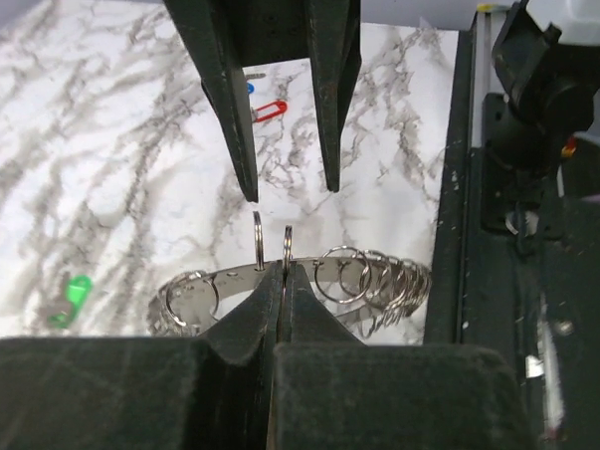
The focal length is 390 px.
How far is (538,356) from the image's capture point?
292 millimetres

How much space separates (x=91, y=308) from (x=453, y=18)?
631 mm

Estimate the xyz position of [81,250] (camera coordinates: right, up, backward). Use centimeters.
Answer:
(-21.1, -2.4, -37.5)

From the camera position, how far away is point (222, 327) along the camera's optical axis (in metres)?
0.087

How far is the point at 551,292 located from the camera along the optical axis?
318 millimetres

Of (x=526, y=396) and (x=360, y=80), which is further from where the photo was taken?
(x=360, y=80)

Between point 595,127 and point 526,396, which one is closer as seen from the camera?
point 526,396

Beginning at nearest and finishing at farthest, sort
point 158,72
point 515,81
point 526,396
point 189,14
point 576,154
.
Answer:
point 189,14 < point 526,396 < point 515,81 < point 576,154 < point 158,72

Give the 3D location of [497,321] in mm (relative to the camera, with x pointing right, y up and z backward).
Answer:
(160, -78, -312)

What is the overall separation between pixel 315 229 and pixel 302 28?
0.212m

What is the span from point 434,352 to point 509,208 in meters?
0.382

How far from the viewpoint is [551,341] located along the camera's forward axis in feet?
0.967

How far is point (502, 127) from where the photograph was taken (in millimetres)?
376

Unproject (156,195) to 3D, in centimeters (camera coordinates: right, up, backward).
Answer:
(-15.0, 3.1, -40.9)

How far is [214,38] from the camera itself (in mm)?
143

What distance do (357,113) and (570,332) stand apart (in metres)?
0.306

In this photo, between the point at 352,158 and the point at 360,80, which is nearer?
the point at 352,158

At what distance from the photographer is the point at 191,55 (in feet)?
0.476

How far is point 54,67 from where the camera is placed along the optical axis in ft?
1.850

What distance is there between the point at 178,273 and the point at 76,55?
434 mm

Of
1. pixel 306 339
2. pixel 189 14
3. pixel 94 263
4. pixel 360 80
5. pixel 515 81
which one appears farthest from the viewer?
pixel 360 80

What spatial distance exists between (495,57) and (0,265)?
49.3cm

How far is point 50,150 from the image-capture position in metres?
0.460
